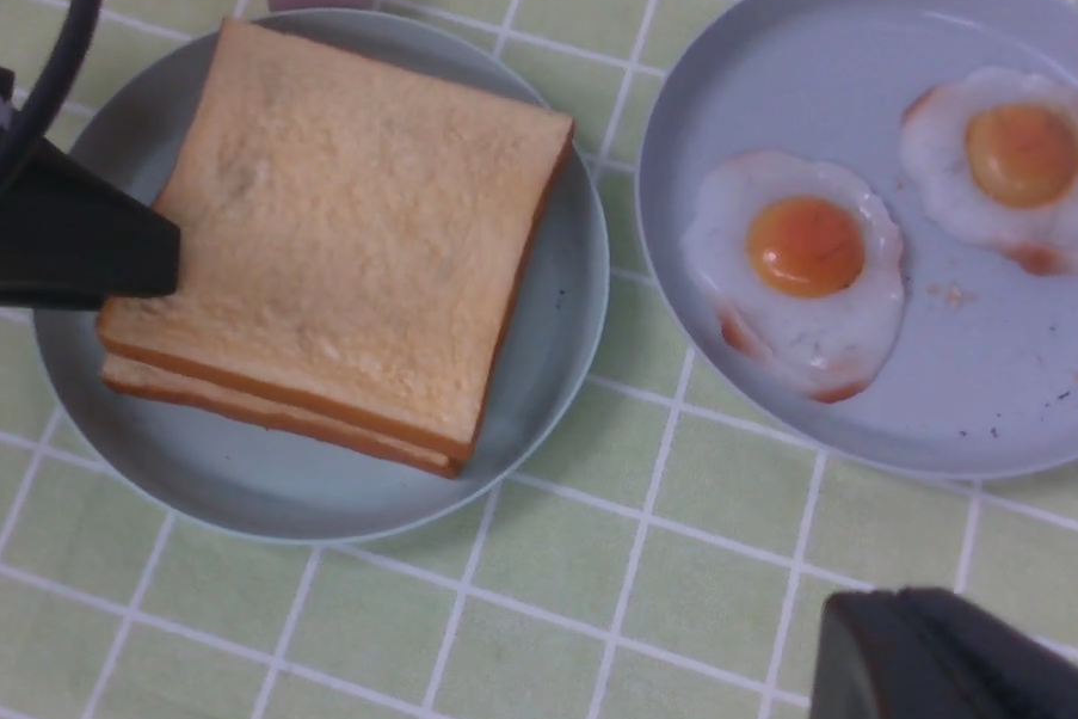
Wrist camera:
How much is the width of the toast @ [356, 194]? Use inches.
4.4 in

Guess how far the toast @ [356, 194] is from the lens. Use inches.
13.0 in

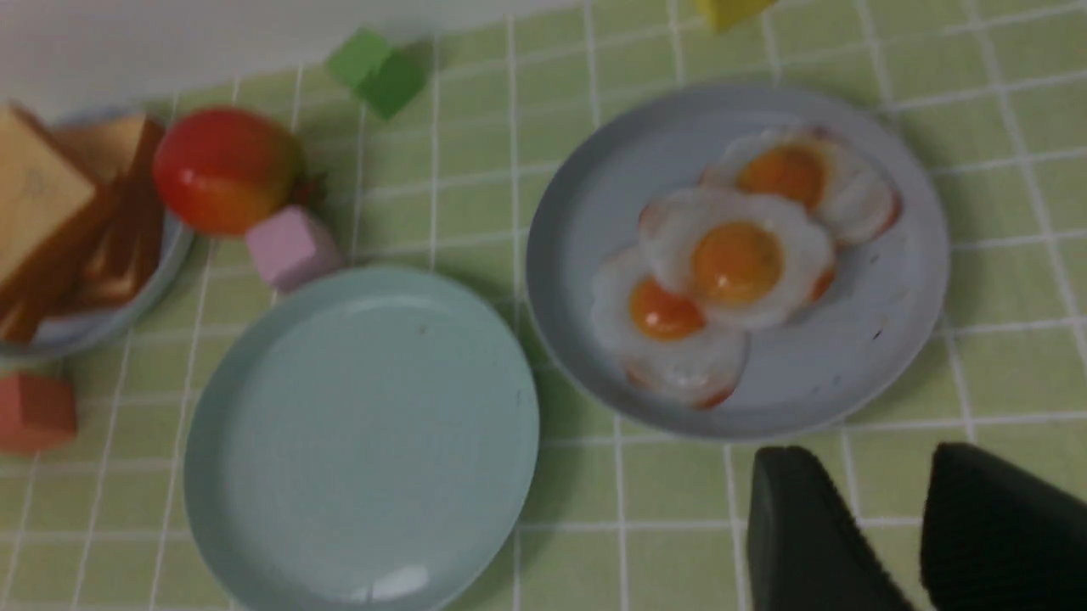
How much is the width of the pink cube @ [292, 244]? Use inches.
1.6 in

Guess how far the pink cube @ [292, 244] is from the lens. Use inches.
15.7 in

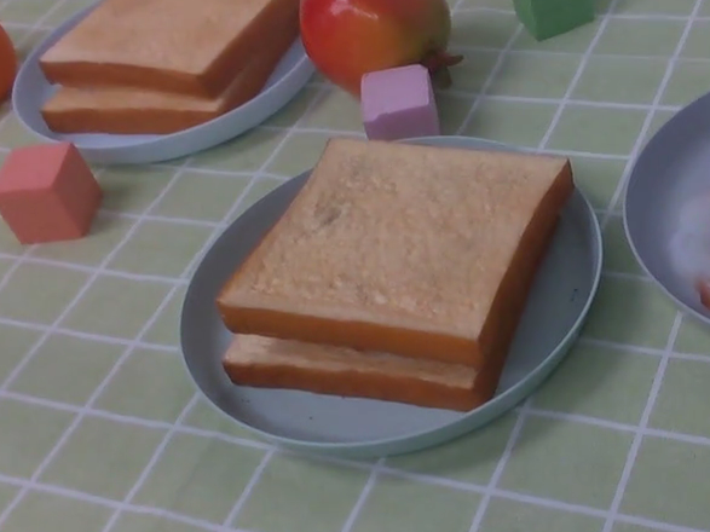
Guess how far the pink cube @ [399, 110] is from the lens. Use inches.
20.9 in

